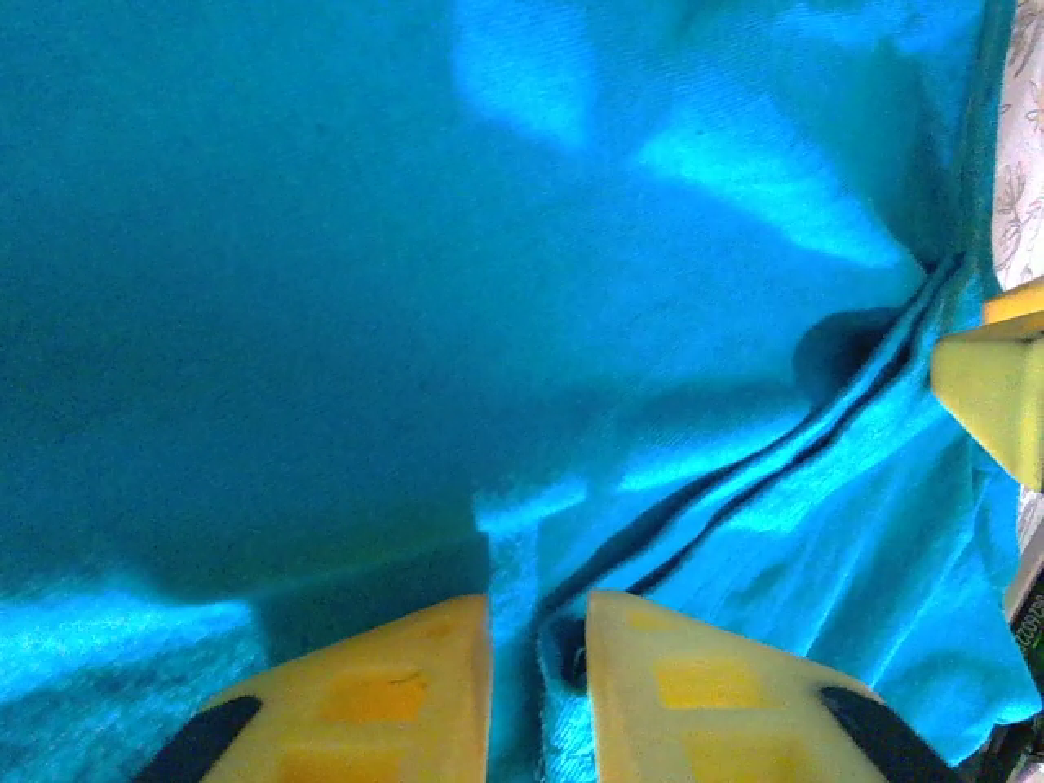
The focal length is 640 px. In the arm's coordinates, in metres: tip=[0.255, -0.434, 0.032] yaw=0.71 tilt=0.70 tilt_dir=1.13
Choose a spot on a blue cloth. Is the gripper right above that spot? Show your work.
Blue cloth: pixel (408, 305)
Going straight down, the gripper lands at: (516, 609)
Error right in the picture: about -0.016 m
Error up in the picture: about 0.047 m
Picture right, in the arm's axes = (cos(yaw), sin(yaw)) = (cos(0.71), sin(0.71)) = (0.758, 0.652)
Picture up, in the arm's axes = (-sin(yaw), cos(yaw)) = (-0.652, 0.758)
Move = error right * picture right + error up * picture up = -0.016 * (0.758, 0.652) + 0.047 * (-0.652, 0.758) = (-0.043, 0.025) m
Goal = tip + move = (0.255, -0.434) + (-0.043, 0.025) = (0.212, -0.409) m
Length of the move = sqrt((-0.043)^2 + 0.025^2) = 0.050 m
Lined up (within 0.02 m)? 0.050 >= 0.02, so no
